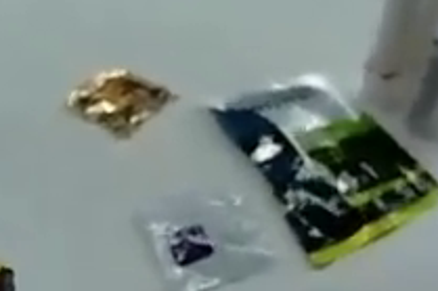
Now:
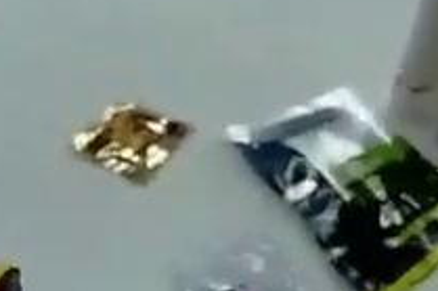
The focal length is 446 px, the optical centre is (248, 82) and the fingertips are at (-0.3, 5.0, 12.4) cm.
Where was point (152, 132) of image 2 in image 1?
[138, 95]
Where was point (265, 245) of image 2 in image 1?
[227, 197]
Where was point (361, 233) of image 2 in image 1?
[319, 194]
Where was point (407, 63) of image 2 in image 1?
[377, 52]
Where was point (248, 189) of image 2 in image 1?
[218, 148]
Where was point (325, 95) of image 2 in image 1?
[301, 76]
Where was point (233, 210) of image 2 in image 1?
[203, 165]
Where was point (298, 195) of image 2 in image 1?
[264, 157]
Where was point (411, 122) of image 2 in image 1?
[382, 107]
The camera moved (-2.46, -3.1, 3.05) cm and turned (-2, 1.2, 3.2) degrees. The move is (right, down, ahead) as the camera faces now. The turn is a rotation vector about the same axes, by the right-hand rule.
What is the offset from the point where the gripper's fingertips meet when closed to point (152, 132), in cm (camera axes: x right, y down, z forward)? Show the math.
Match in image 1: (138, 95)
Lens distortion: small
Corrected for the turn = (138, 95) rotated by (2, -1.2, -3.2) degrees = (129, 86)
Parallax in y = 86 − 132 = -46 px
Pixels from centre = 86 − 82 = 4 px
Depth = (focal length × move down − pixels from centre × move ahead) / parallax = (446 × (-3.1) − 4 × 3.05) / (-46) = (-1382.6 − 12.2) / (-46) = -1394.8 / (-46) = 30.3 cm
Right of the camera ≈ -6.7 cm
Down from the camera ≈ 3.5 cm
From the fingertips = (right, down, depth) − fingertips = (-6.7, 3.5, 30.3) − (-0.3, 5.0, 12.4) = (-6.4, -1.5, 17.9) cm
Between the fingers? no
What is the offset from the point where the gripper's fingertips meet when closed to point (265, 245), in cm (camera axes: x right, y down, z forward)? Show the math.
Match in image 1: (227, 197)
Lens distortion: too large to triangulate
Depth by eye ≈ 24.6 cm
Right of the camera ≈ 0.9 cm
Down from the camera ≈ 9.5 cm
From the fingertips = (right, down, depth) − fingertips = (0.9, 9.5, 24.6) − (-0.3, 5.0, 12.4) = (1.2, 4.5, 12.2) cm
Between the fingers? no
